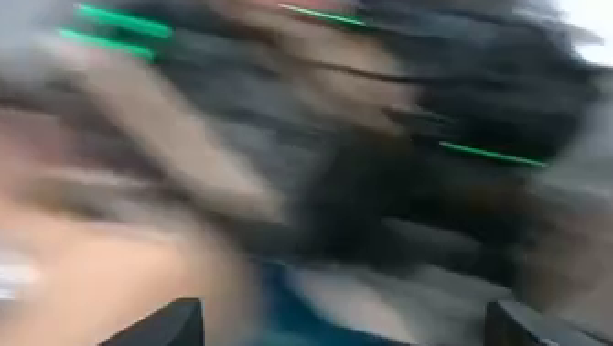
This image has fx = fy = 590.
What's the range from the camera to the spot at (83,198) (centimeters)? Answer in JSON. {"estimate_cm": 60.1}
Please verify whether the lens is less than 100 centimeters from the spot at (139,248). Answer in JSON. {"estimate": true}
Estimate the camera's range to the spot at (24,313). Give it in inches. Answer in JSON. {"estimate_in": 18.0}
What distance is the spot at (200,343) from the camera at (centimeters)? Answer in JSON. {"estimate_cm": 10.1}
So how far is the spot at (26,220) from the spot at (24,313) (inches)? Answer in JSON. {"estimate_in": 3.9}
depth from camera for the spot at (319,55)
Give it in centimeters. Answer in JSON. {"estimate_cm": 188.0}
